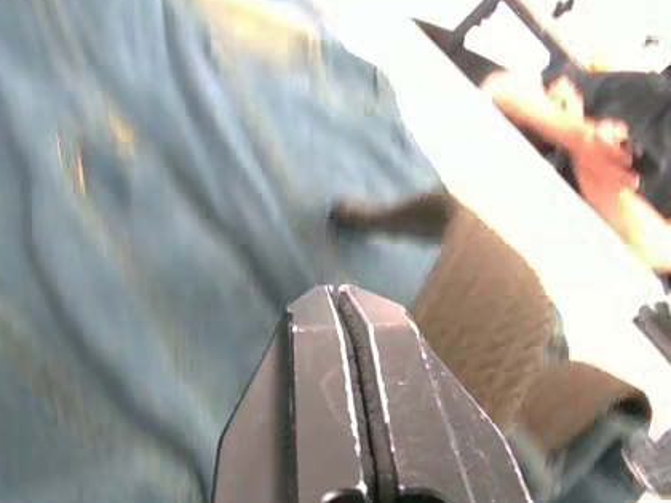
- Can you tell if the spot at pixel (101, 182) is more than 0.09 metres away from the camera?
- yes
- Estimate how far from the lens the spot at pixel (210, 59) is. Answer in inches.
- approximately 10.7 inches
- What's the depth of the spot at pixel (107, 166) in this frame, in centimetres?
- approximately 18.7 centimetres
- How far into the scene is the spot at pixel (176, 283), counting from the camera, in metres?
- approximately 0.184 metres
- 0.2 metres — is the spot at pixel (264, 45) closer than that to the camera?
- no
